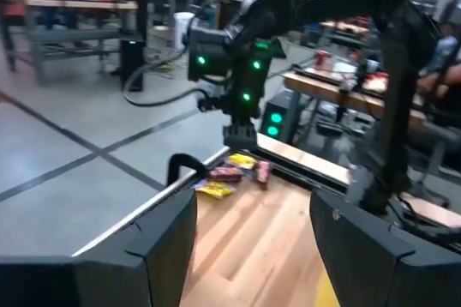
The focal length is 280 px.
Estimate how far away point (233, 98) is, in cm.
46.2
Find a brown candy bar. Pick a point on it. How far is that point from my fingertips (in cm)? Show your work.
Where the fingertips would meet: pixel (257, 203), depth ~ 11.0 cm
Brown candy bar: pixel (226, 174), depth ~ 64.3 cm
Forward = object depth - fingertip depth = 64.3 - 11.0 = 53.3 cm
Right of the fingertips ~ -2.1 cm
Down from the fingertips ~ 2.6 cm
Straight-line distance = sqrt(forward**2 + right**2 + down**2) = sqrt(53.3**2 + (-2.1)**2 + 2.6**2) = 53.4 cm
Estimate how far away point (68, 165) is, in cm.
198.6
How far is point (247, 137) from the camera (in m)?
0.45
